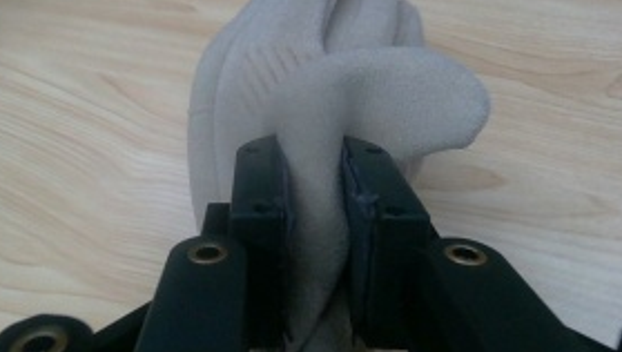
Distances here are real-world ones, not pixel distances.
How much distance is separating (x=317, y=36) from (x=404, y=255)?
0.088 meters

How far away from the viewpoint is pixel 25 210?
0.647ft

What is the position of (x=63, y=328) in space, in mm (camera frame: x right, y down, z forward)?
(-32, 20, 60)

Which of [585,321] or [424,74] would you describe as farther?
[585,321]

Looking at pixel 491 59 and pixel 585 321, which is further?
pixel 491 59

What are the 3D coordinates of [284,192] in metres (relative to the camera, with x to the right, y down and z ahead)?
(-0.005, 0.003, 0.088)

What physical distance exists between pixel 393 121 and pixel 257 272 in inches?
2.71

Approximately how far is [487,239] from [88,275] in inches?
5.84

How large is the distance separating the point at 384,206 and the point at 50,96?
0.212m

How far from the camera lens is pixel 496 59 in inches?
8.72

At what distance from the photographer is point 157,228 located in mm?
189

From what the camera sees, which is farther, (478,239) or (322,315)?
(478,239)

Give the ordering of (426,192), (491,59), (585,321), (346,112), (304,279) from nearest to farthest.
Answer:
1. (304,279)
2. (346,112)
3. (585,321)
4. (426,192)
5. (491,59)

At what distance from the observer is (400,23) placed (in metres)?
0.180

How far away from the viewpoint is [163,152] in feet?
0.682

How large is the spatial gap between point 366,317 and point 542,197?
0.410 ft

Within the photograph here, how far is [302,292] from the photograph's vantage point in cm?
9.8

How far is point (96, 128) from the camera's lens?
0.218m

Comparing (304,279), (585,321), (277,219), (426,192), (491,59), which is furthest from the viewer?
(491,59)

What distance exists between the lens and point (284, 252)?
3.18 inches

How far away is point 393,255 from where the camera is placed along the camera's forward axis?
0.080 meters

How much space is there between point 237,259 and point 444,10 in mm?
207

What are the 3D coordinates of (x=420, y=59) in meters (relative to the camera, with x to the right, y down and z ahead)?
(0.030, -0.033, 0.138)
